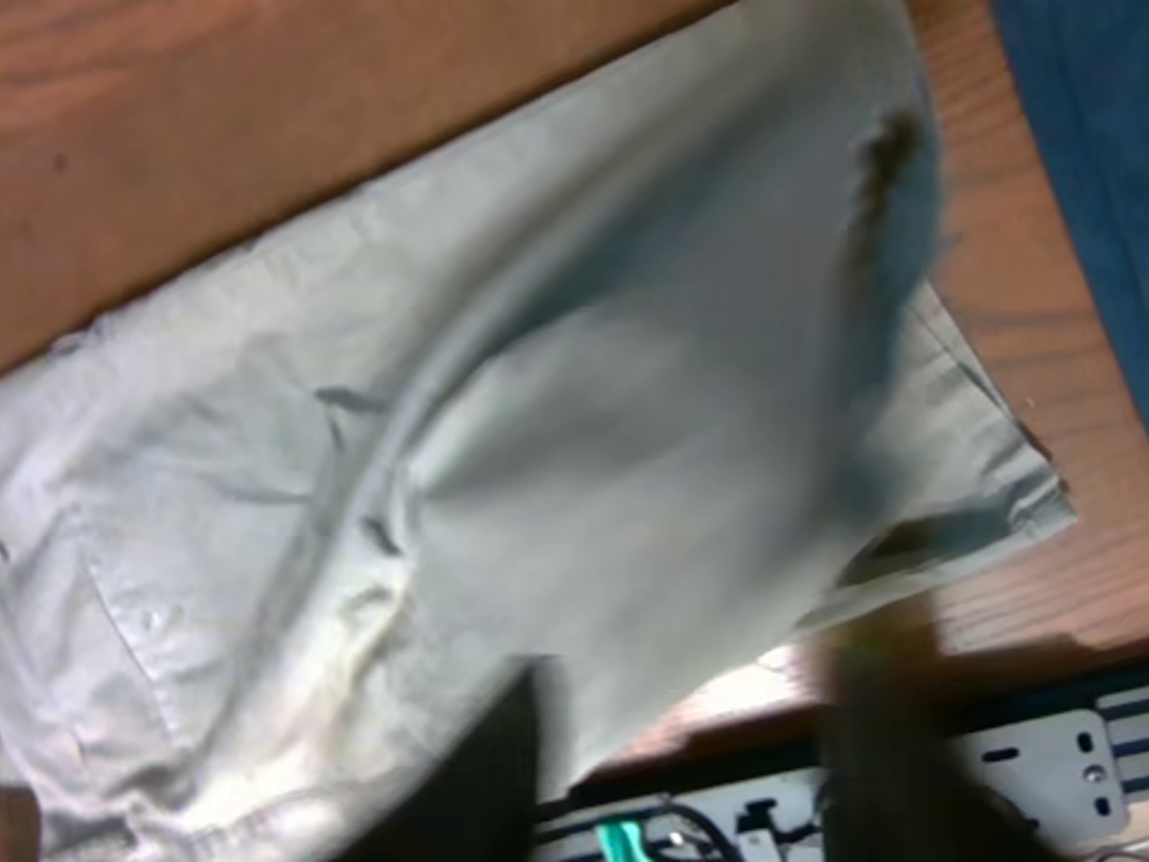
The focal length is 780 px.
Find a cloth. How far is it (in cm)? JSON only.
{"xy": [532, 417], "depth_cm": 34.0}
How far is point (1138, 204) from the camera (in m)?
0.286
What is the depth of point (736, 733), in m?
0.384
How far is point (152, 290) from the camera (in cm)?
35.2
